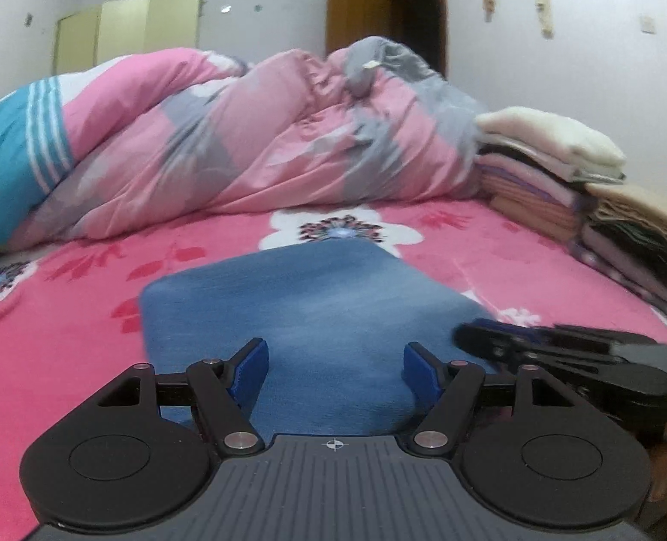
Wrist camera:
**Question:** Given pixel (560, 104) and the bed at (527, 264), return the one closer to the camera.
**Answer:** the bed at (527, 264)

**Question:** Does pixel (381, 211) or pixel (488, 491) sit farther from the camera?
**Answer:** pixel (381, 211)

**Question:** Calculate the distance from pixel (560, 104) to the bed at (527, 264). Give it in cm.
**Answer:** 137.4 centimetres

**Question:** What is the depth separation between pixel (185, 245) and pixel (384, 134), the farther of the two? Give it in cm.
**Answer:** 12.9 centimetres

